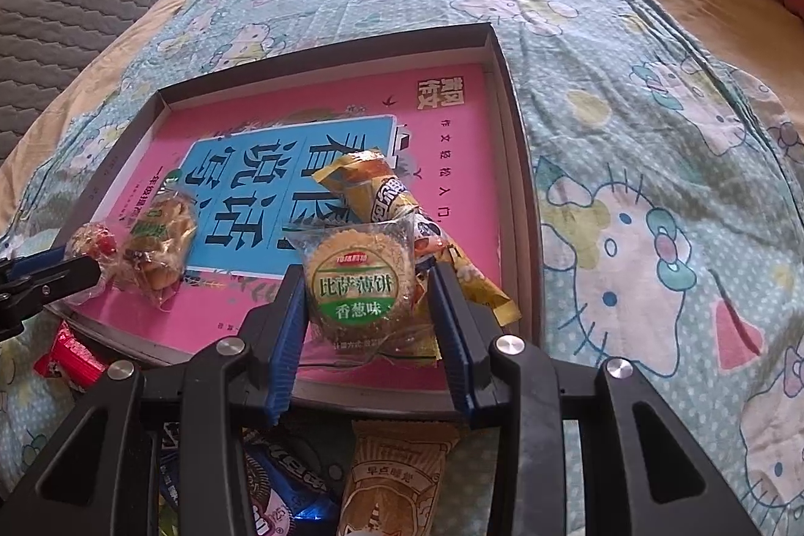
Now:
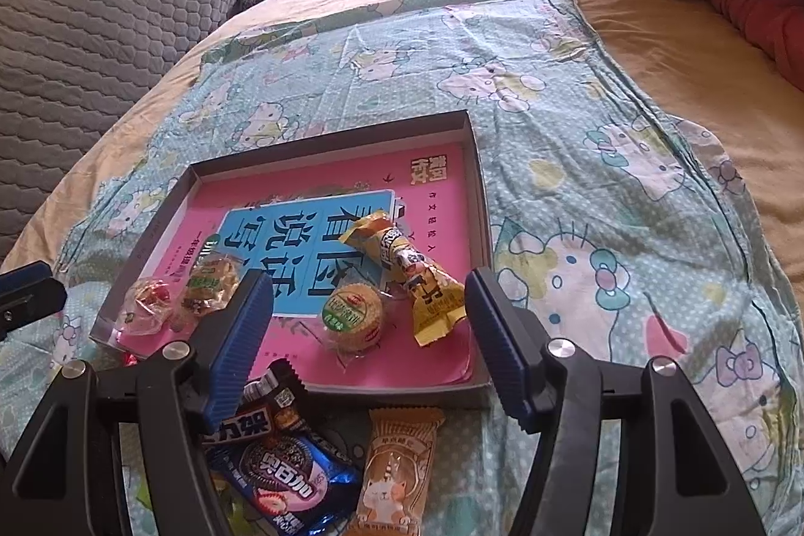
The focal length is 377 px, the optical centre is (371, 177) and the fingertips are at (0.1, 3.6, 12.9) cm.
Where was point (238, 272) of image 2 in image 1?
[193, 215]
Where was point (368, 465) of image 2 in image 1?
[346, 503]
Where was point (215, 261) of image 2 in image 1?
[163, 201]
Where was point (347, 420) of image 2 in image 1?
[321, 431]
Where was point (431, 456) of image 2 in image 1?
[436, 493]
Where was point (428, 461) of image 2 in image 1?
[432, 501]
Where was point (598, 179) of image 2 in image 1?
[651, 121]
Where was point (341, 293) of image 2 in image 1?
[320, 250]
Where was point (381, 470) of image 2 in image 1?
[365, 514]
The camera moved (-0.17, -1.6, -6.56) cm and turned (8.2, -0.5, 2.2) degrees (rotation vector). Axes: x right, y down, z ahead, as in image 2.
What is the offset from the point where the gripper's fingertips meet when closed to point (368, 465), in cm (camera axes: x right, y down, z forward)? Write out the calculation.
Same point in image 1: (346, 503)
Lens distortion: too large to triangulate
Depth ~ 14.0 cm
Right of the camera ~ -0.1 cm
Down from the camera ~ 13.6 cm
From the fingertips = (right, down, depth) - fingertips = (-0.1, 13.6, 14.0) - (0.1, 3.6, 12.9) = (-0.2, 10.0, 1.1) cm
If I closed now, would that point be between the fingertips? no
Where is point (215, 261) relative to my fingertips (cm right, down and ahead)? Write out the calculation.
Same point in image 1: (163, 201)
Lens distortion: too large to triangulate
Depth ~ 25.6 cm
Right of the camera ~ -11.5 cm
Down from the camera ~ 6.2 cm
From the fingertips = (right, down, depth) - fingertips = (-11.5, 6.2, 25.6) - (0.1, 3.6, 12.9) = (-11.6, 2.6, 12.7) cm
If I closed now, would that point be between the fingertips? no
